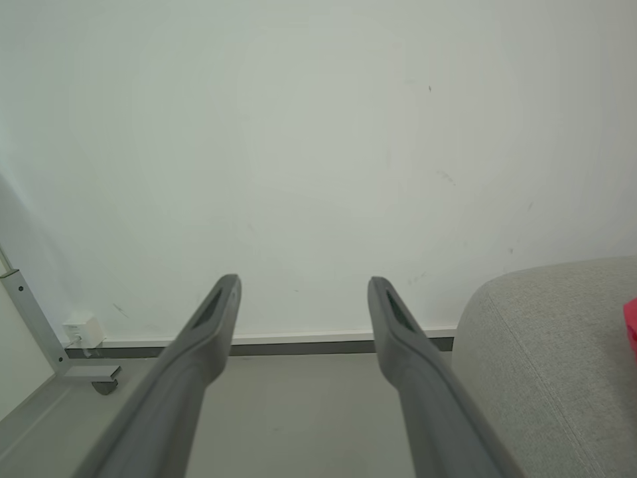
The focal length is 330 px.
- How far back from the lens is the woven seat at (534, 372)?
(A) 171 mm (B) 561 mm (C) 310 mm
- (C) 310 mm
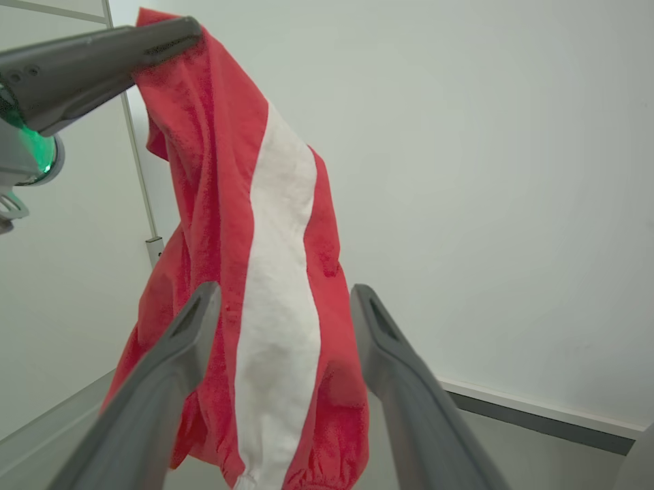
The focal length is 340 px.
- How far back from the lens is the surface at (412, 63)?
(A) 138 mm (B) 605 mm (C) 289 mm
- (B) 605 mm
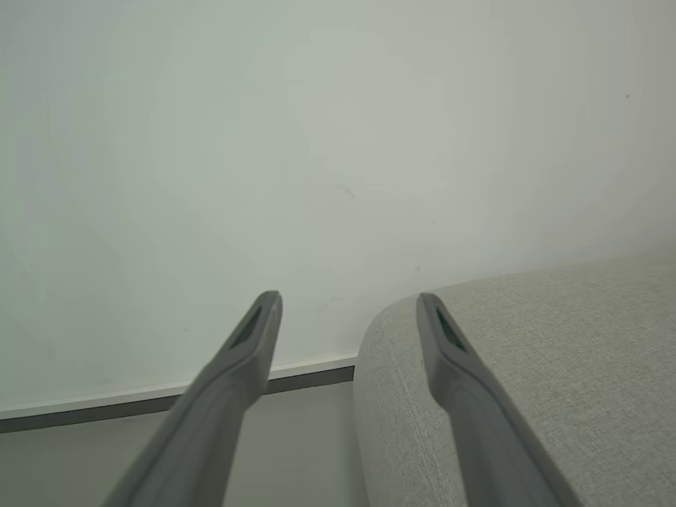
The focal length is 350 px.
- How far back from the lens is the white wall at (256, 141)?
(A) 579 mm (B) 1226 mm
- (A) 579 mm
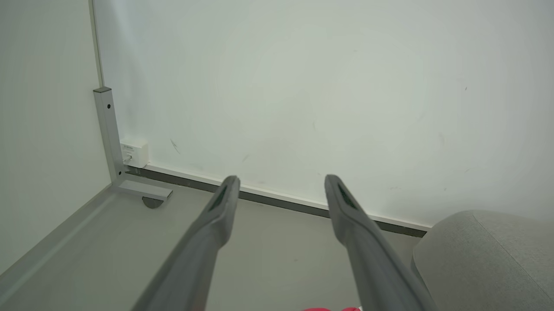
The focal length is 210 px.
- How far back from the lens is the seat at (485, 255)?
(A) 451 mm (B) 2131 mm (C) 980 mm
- (A) 451 mm
